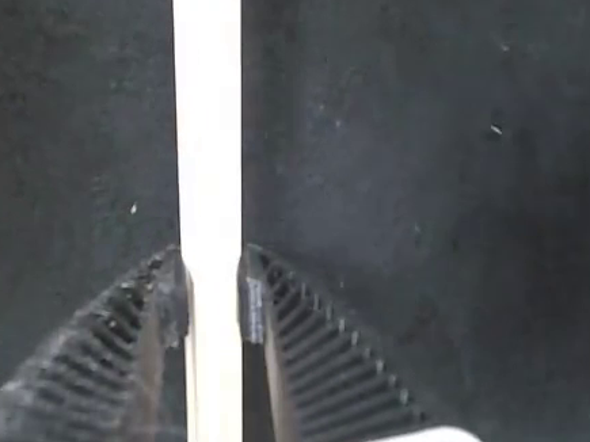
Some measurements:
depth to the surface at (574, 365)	17 cm
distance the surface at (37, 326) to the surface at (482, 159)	11 cm
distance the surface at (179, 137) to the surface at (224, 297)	4 cm
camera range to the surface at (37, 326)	14 cm
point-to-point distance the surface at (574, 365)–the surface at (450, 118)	7 cm
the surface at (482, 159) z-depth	15 cm
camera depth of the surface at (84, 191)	14 cm
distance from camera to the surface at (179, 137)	14 cm
